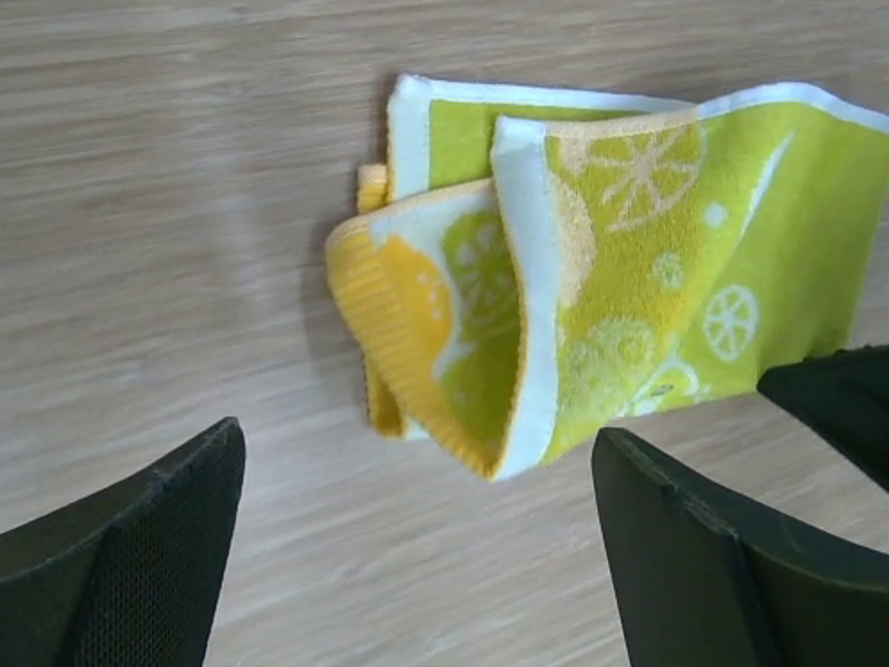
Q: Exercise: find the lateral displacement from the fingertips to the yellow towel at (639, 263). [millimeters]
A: Right: 75 millimeters.
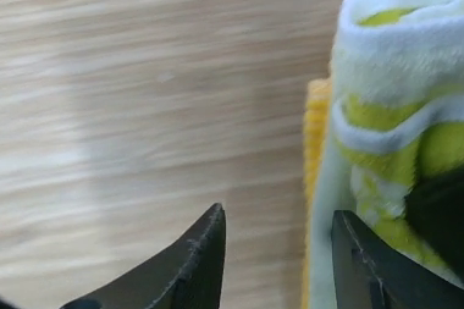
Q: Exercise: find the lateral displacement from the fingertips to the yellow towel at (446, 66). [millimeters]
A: Right: 37 millimeters.
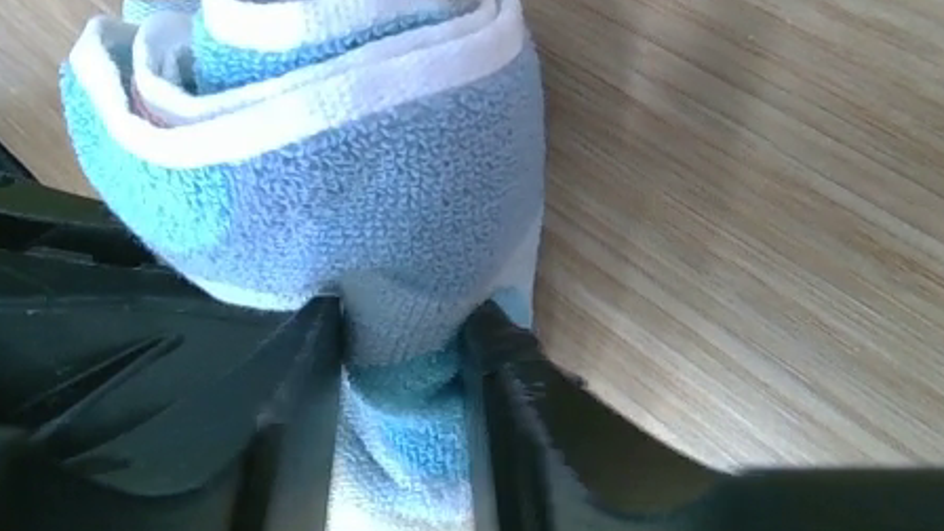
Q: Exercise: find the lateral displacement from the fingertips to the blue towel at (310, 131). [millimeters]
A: Left: 11 millimeters.
